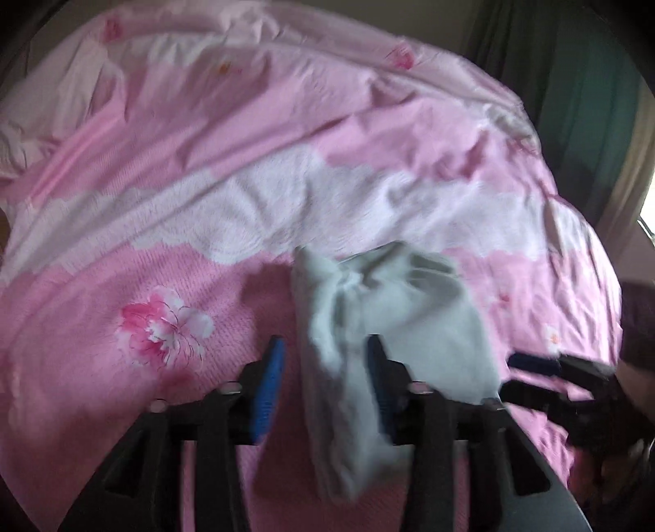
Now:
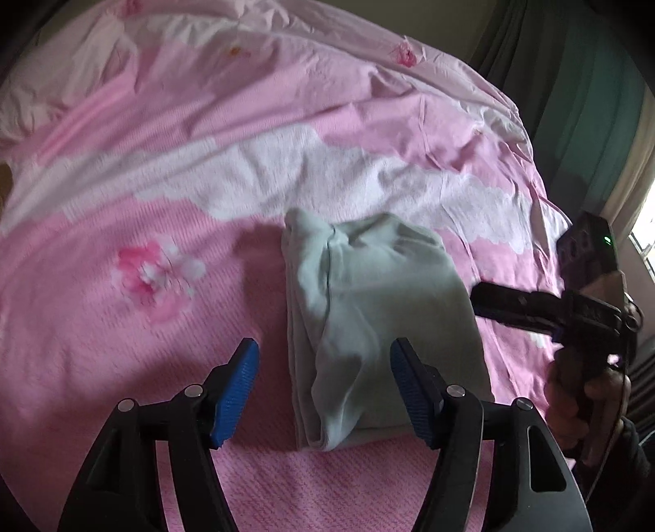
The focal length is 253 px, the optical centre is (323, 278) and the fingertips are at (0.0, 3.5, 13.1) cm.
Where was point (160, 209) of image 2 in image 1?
[159, 257]
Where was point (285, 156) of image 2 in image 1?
[287, 185]
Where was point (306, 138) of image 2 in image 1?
[307, 161]
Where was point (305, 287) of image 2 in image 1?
[318, 344]
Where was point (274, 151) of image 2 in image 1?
[274, 180]
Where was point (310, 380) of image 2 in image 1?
[328, 439]
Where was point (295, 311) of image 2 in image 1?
[309, 369]
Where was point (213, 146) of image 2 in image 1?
[210, 179]
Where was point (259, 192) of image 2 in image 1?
[262, 228]
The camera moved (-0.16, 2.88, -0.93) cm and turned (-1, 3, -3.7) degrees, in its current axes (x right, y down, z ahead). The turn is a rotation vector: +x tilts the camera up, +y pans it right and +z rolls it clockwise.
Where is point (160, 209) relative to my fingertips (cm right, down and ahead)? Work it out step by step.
Same point in image 1: (159, 257)
Lens distortion: too large to triangulate
Depth by eye ~ 16.7 cm
Right of the camera ~ -13.2 cm
Down from the camera ~ -5.6 cm
Offset = (right, down, depth) - fingertips = (-13.2, -5.6, 16.7) - (0.0, 3.5, 13.1) = (-13.2, -9.1, 3.6) cm
Between the fingers? no
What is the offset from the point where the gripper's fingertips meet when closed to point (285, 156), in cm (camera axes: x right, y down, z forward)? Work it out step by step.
Same point in image 1: (287, 185)
Lens distortion: too large to triangulate
Depth by eye ~ 24.3 cm
Right of the camera ~ -4.0 cm
Down from the camera ~ -12.8 cm
Offset = (right, down, depth) - fingertips = (-4.0, -12.8, 24.3) - (0.0, 3.5, 13.1) = (-4.0, -16.3, 11.2) cm
Between the fingers? no
